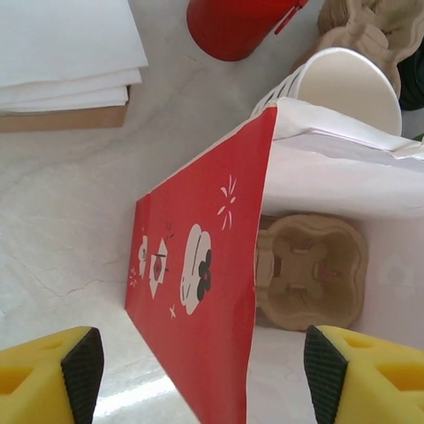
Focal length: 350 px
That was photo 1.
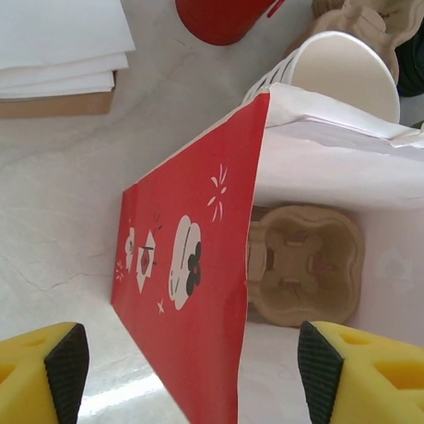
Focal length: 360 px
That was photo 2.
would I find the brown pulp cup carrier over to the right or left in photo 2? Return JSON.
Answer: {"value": "right"}
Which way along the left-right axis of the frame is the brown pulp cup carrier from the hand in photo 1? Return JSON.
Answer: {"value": "right"}
